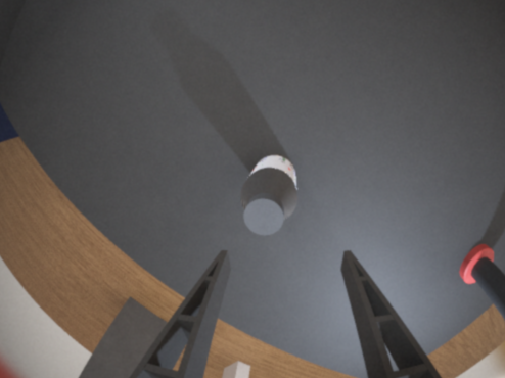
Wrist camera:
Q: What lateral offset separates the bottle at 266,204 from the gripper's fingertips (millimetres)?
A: I'd say 14 millimetres left.
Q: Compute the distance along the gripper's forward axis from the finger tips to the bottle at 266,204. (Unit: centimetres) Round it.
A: That'd be 4 centimetres.
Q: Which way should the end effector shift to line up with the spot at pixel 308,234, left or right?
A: Right, I think.
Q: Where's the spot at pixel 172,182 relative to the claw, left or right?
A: Pretty sure it's left.
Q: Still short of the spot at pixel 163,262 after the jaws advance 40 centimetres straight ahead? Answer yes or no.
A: no
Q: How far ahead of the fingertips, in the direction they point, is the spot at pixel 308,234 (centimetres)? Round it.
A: The spot at pixel 308,234: 17 centimetres.
